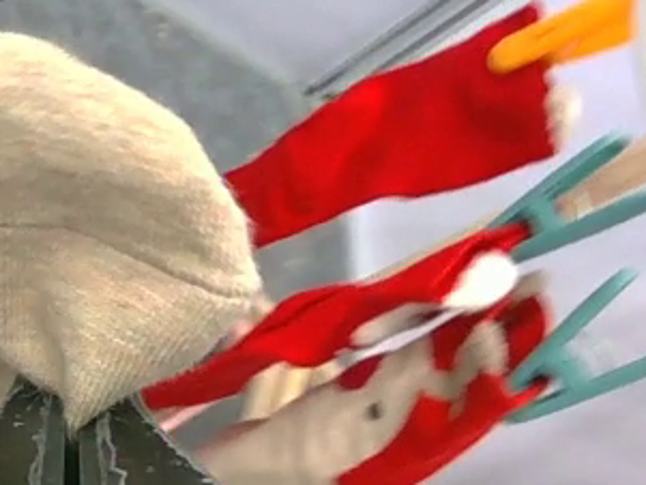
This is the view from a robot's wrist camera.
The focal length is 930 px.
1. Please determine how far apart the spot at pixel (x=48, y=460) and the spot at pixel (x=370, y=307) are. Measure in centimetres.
My estimate is 24.4 centimeters.
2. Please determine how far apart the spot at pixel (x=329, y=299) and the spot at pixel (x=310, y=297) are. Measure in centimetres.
My estimate is 1.2 centimeters.
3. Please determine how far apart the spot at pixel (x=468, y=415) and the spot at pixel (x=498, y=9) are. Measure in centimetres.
My estimate is 70.7 centimeters.
